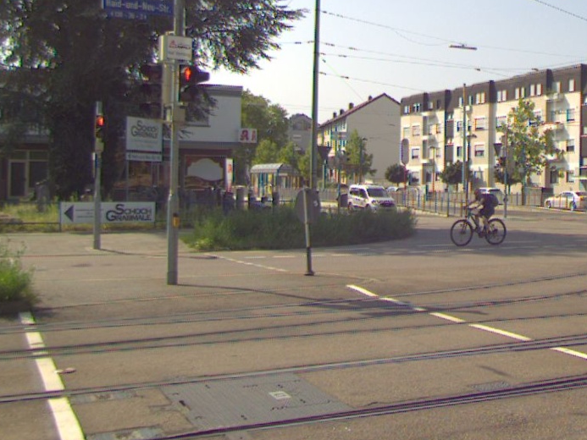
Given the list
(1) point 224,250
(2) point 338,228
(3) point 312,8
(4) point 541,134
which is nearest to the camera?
(1) point 224,250

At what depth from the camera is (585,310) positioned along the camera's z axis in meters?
9.77

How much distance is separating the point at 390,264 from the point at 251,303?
15.9 feet

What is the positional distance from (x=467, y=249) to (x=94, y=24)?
19887 millimetres

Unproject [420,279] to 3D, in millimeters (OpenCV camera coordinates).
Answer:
(1991, 901, 12938)

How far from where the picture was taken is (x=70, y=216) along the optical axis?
2503cm

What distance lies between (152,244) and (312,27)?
65.6 ft

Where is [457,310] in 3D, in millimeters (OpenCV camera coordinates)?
(1989, 1064, 9969)

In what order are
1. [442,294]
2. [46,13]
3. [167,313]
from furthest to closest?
[46,13], [442,294], [167,313]

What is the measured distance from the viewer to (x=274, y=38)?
37.7 meters

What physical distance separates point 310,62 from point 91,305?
97.8 ft

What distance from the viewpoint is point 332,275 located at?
1333cm

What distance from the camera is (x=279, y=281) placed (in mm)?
12493

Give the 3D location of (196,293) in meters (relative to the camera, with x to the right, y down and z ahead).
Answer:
(-1.22, 0.91, 11.29)

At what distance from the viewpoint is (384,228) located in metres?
27.6

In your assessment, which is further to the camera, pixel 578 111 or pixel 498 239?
pixel 578 111

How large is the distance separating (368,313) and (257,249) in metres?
10.3

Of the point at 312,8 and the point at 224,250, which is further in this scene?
the point at 312,8

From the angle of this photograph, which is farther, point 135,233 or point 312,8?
point 312,8

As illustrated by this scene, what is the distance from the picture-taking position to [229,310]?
402 inches

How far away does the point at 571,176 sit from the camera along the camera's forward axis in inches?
2916

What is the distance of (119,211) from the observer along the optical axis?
25726 mm

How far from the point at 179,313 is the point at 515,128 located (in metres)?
62.0
